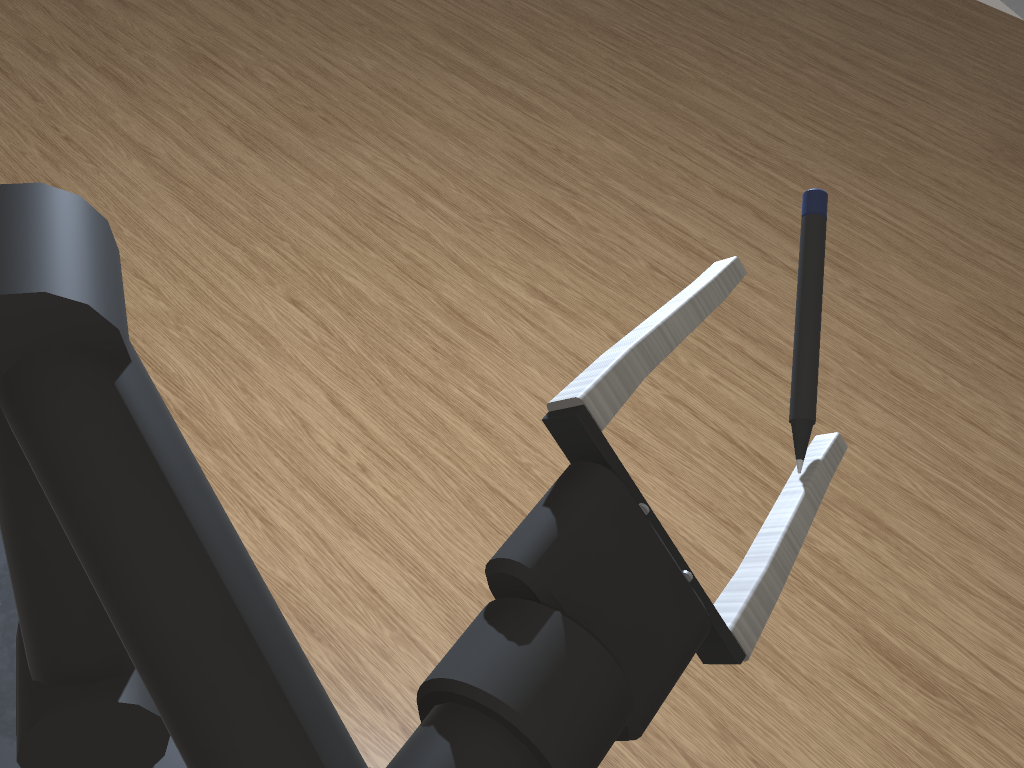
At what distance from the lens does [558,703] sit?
426mm

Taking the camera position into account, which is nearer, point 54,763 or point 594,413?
point 594,413

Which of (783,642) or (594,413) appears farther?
(783,642)

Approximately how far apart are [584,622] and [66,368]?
0.20 meters

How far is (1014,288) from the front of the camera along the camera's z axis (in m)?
3.03

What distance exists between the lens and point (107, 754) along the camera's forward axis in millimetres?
569

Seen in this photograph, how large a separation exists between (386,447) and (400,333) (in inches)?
13.67

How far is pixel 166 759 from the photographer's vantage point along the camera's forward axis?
742mm

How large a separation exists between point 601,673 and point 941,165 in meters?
3.32

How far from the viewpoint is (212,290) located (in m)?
2.63

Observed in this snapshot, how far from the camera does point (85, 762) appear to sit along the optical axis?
1.865 feet

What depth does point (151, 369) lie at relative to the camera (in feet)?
7.92

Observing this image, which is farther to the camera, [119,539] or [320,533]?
[320,533]

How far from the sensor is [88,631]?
0.53m

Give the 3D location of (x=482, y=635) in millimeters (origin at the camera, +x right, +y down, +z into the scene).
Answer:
(-10, 86, 445)

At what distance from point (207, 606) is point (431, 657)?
1597 mm

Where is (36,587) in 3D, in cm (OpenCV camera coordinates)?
(-18.9, 8.1, 51.4)

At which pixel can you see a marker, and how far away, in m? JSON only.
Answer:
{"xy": [808, 320], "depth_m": 0.595}
